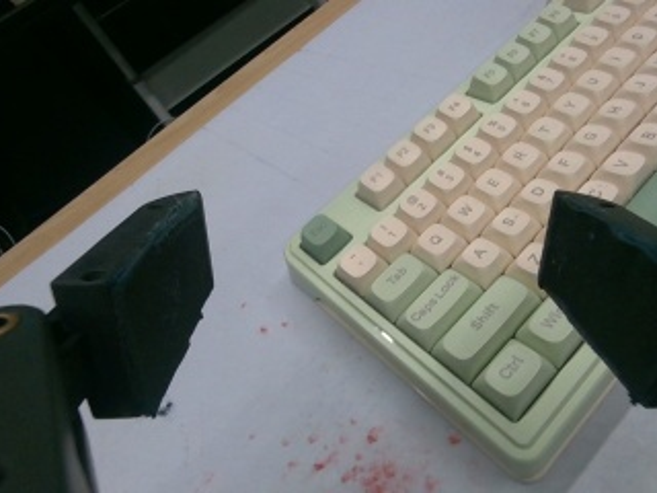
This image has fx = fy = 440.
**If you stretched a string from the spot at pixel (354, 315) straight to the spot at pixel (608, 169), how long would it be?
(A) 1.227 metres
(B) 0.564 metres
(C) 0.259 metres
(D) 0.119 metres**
(D)

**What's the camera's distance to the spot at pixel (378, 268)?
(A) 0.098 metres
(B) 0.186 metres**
(B)

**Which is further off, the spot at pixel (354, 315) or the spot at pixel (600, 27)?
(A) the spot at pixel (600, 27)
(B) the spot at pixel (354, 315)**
(A)

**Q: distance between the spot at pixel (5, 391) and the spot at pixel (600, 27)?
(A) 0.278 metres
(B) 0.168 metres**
(A)

